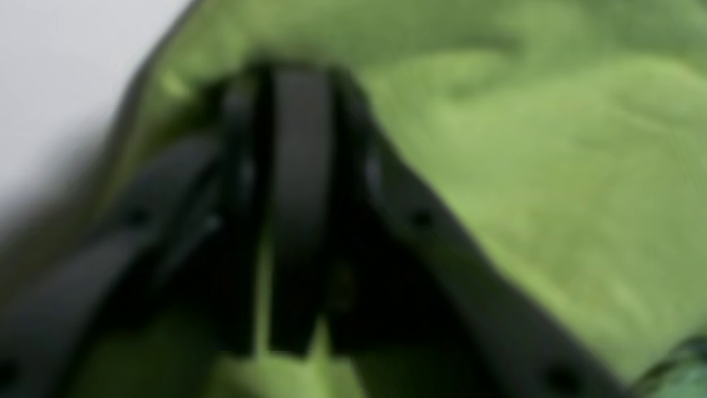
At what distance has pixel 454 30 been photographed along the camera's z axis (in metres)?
0.131

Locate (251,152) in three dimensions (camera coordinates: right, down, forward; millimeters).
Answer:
(-15, -7, 100)

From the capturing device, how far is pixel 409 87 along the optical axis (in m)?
0.132

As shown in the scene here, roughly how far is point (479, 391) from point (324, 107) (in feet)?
0.165

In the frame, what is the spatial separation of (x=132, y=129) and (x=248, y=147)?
2.4 centimetres

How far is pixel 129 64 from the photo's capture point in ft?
0.346

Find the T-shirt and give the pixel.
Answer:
(531, 87)

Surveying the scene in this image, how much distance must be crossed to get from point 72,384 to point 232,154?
0.041 metres

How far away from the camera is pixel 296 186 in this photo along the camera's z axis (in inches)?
3.88

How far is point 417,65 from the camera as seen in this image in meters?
0.131

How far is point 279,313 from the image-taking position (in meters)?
0.105

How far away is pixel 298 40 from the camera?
0.365 feet

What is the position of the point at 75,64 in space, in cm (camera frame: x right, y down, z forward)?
(-4.3, -2.1, 10.1)

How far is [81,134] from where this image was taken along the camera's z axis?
107mm

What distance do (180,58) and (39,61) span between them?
21 mm
